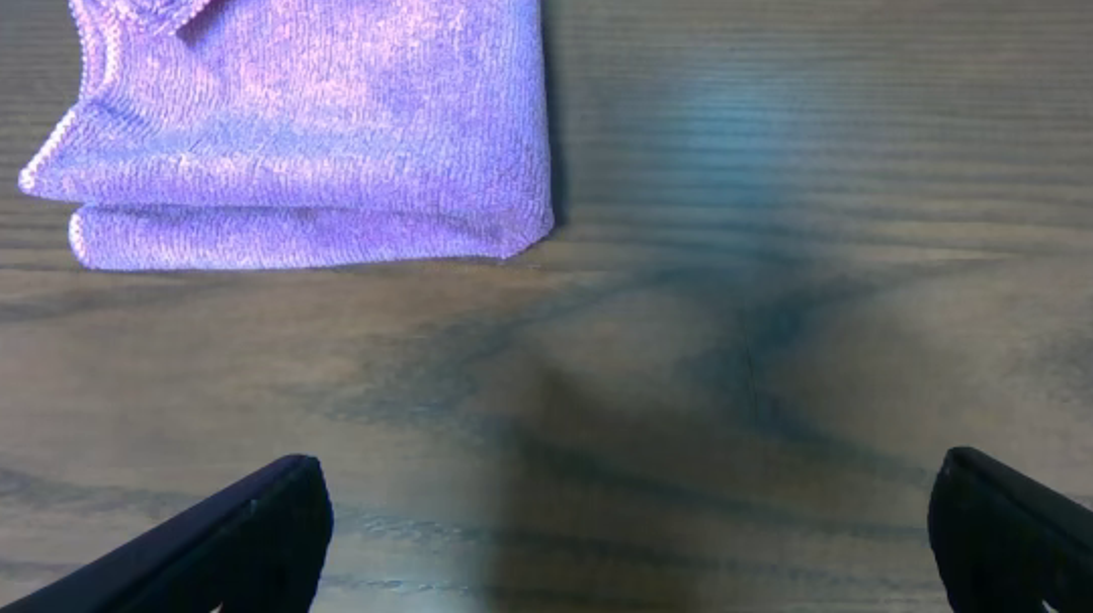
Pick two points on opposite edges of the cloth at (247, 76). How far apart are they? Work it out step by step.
Actual size ≈ 15.0 cm
Edge pixels: (82, 79), (543, 72)
Size in the image = √((543 − 82)² + (79 − 72)²) = 461 px
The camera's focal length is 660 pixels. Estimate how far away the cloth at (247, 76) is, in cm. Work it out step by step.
Depth = focal length × actual size ÷ size in the image = 660 × 15.0 ÷ 461 = 21.5 cm
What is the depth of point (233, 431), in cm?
19.5
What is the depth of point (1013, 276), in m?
0.211
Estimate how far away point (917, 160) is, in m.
0.228
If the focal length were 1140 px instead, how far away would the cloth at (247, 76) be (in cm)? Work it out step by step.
Depth = focal length × actual size ÷ size in the image = 1140 × 15.0 ÷ 461 = 37.1 cm
